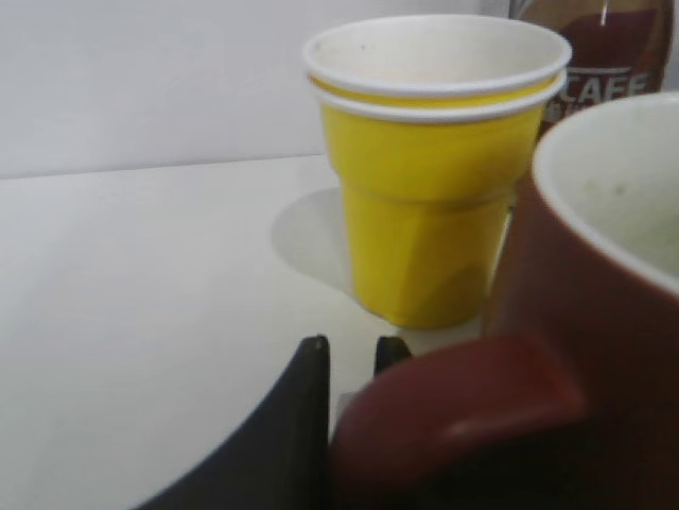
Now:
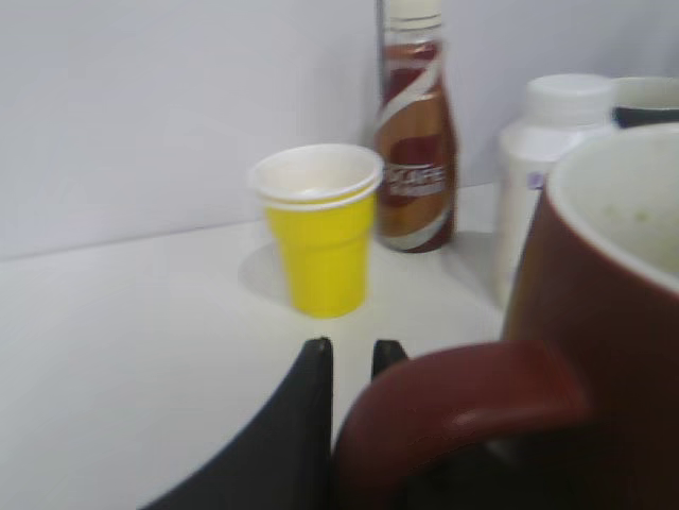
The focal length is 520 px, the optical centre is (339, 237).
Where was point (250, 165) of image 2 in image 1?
[297, 65]
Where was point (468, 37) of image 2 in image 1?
out of view
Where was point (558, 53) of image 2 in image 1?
out of view
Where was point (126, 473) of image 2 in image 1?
out of view
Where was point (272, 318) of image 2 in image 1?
[321, 322]
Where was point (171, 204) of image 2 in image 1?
[174, 119]
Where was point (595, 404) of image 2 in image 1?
on the gripper
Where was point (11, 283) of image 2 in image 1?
out of view
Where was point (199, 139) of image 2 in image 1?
[220, 15]
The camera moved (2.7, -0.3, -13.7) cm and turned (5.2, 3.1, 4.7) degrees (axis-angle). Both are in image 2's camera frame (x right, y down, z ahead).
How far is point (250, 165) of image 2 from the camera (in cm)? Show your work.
In image 1: (297, 65)
Lens distortion: small
Corrected for the turn = (297, 65) rotated by (-5.2, -3.1, -4.7) degrees = (258, 120)
Parallax in y = 120 - 165 = -45 px
Pixels from centre = 120 - 237 = -117 px
Depth = (focal length · move down - pixels from centre · move ahead) / parallax = (520 · (-0.3) - (-117) · (-13.7)) / (-45) = (-156 - 1602.9) / (-45) = -1758.9 / (-45) = 39.1 cm
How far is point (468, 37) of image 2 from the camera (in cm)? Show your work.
In image 1: out of view, so can't triangulate
Depth by eye ≈ 38.6 cm
